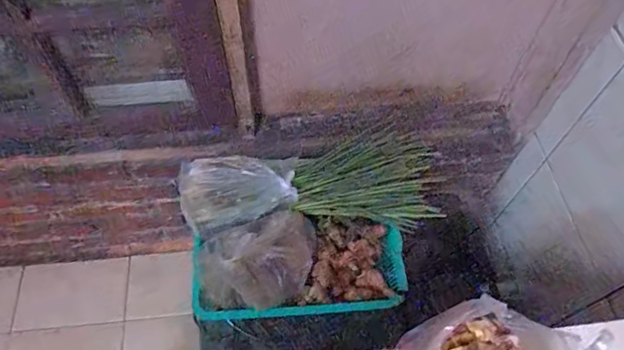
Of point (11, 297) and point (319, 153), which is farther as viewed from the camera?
point (11, 297)

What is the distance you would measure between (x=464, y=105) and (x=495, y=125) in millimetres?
94

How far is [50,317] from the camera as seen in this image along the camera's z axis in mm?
1298

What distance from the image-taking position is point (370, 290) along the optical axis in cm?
90.3

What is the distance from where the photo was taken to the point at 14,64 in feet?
2.71

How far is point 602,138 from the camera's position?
877mm

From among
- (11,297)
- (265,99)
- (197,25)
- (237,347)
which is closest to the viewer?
(197,25)

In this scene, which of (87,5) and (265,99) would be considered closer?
(87,5)

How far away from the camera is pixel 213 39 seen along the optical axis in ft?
2.87

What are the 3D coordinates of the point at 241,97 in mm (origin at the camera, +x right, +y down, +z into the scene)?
(-150, -164, 998)

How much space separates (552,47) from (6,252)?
1423 millimetres

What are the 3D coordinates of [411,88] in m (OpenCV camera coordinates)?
(0.227, -0.197, 1.066)

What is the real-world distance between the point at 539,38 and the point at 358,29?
1.183ft

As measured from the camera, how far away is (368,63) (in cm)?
100.9

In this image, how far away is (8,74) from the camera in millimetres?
841

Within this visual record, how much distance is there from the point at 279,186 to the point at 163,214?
44.4 centimetres

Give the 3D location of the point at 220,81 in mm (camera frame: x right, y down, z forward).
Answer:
(-187, -191, 960)

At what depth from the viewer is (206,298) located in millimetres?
844

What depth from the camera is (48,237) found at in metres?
1.23

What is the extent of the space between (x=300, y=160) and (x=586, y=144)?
1.845 feet

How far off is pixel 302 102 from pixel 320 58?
0.11 m

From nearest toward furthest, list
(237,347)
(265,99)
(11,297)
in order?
1. (237,347)
2. (265,99)
3. (11,297)

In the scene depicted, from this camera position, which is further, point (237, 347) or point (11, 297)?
point (11, 297)
